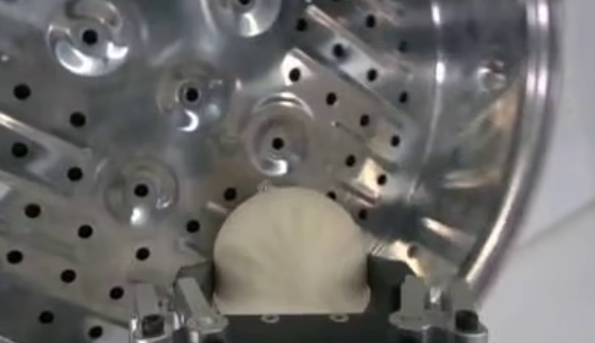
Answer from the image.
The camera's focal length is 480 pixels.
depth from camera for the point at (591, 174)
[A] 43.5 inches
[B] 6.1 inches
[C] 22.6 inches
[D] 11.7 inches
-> [C]
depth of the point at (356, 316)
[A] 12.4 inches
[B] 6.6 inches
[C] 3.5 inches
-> [B]
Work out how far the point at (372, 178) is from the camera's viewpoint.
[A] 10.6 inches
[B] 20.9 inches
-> [A]
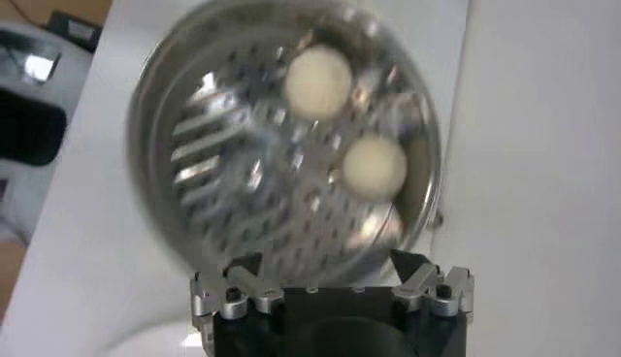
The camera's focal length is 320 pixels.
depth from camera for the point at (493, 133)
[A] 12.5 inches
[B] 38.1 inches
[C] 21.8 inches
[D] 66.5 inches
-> [C]
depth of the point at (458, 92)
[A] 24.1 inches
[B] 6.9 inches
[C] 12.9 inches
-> [A]
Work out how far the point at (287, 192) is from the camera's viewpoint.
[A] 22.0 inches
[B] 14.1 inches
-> [B]
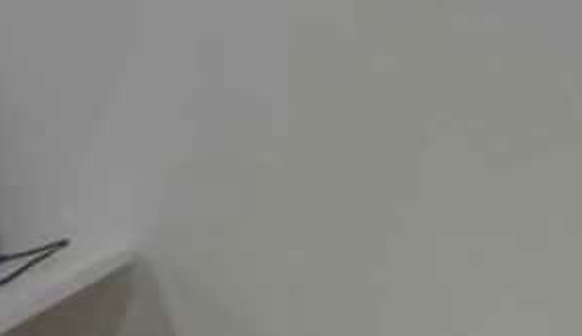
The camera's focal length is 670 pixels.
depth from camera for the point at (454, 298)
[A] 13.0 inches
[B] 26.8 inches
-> [B]
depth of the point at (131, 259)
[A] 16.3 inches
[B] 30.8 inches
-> [B]
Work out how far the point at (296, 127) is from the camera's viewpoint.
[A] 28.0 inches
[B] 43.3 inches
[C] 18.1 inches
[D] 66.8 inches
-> [A]
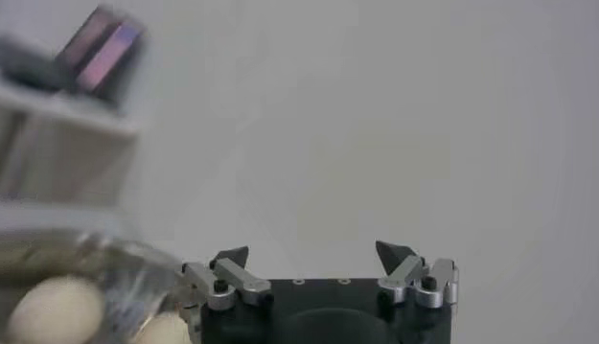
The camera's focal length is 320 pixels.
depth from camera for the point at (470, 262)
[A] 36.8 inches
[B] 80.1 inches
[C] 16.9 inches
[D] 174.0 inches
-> [C]
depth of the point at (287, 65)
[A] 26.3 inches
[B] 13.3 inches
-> [A]
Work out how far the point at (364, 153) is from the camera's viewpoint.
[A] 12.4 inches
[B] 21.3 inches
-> [B]
